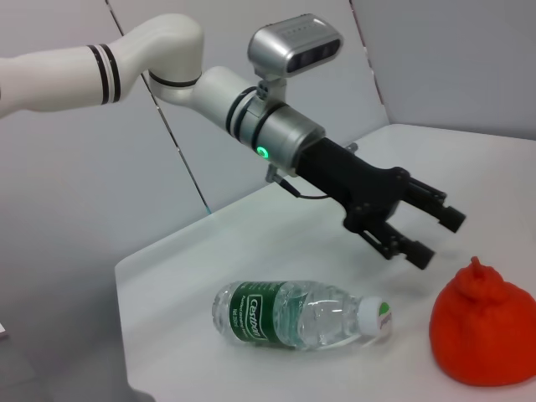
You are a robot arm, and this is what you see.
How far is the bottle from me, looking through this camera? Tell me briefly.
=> I'd say 450 millimeters.
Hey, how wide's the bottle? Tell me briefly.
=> It's about 60 millimeters across.
